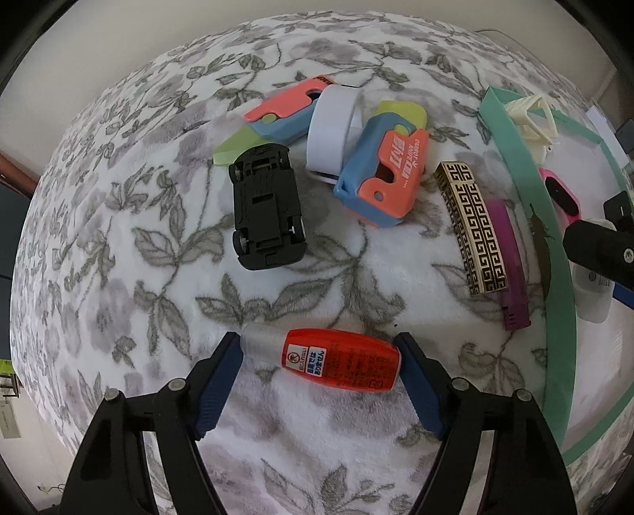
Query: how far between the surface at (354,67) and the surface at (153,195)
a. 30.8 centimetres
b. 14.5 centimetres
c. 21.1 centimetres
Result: c
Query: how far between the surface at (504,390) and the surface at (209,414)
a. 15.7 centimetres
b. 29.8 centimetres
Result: a
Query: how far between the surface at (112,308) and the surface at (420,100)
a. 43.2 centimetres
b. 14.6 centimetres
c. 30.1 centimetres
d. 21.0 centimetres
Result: c
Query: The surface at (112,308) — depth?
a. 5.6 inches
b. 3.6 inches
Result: a
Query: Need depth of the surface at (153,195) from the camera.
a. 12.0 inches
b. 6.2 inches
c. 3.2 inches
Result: b
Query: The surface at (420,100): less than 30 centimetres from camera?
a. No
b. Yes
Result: b
